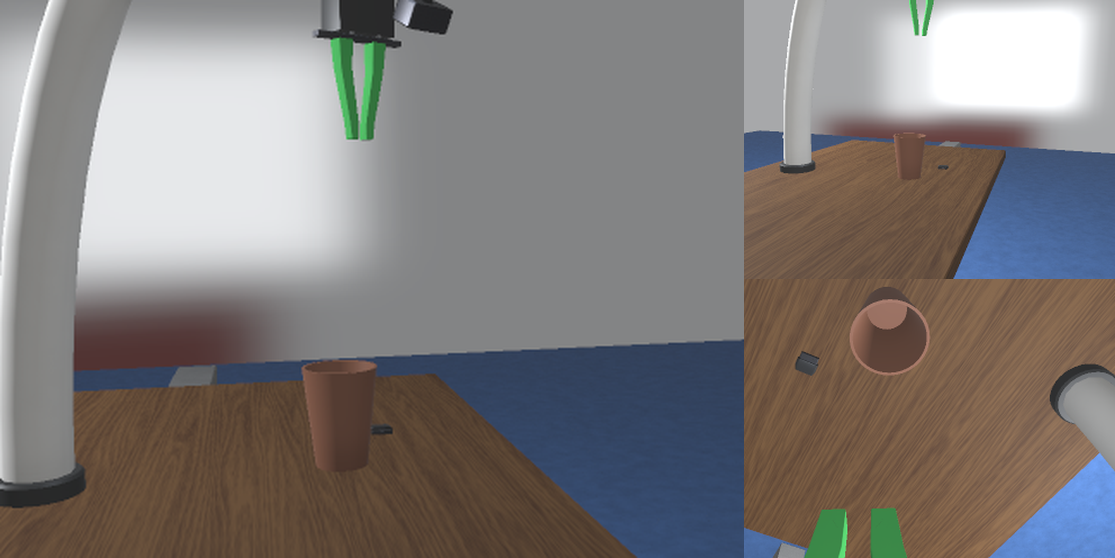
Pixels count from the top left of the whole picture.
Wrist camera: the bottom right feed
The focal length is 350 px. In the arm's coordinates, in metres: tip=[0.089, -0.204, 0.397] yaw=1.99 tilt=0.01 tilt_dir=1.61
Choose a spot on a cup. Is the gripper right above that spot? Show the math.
Cup: pixel (889, 333)
Where the gripper would land: (870, 300)
Offset right in the picture: about 0.022 m
Offset up in the picture: about -0.046 m
Picture right, in the arm's axes = (cos(yaw), sin(yaw)) = (cos(1.99), sin(1.99)) = (-0.407, 0.913)
Picture up, in the arm's axes = (-sin(yaw), cos(yaw)) = (-0.913, -0.407)
Move = offset right * picture right + offset up * picture up = 0.022 * (-0.407, 0.913) + (-0.046) * (-0.913, -0.407) = (0.033, 0.039) m
New position = tip + move = (0.089, -0.204) + (0.033, 0.039) = (0.122, -0.165) m
Length of the move = sqrt(0.033^2 + 0.039^2) = 0.051 m
Lined up (within 0.02 m)? 0.051 >= 0.02, so no
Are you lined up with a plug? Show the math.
Plug: pixel (806, 363)
Where the gripper would land: (870, 300)
Offset right in the picture: about -0.089 m
Offset up in the picture: about -0.089 m
Picture right, in the arm's axes = (cos(yaw), sin(yaw)) = (cos(1.99), sin(1.99)) = (-0.407, 0.913)
Picture up, in the arm's axes = (-sin(yaw), cos(yaw)) = (-0.913, -0.407)
Move = offset right * picture right + offset up * picture up = -0.089 * (-0.407, 0.913) + (-0.089) * (-0.913, -0.407) = (0.117, -0.045) m
New position = tip + move = (0.089, -0.204) + (0.117, -0.045) = (0.206, -0.249) m
Length of the move = sqrt(0.117^2 + (-0.045)^2) = 0.125 m
Lined up (within 0.02 m)? 0.125 >= 0.02, so no
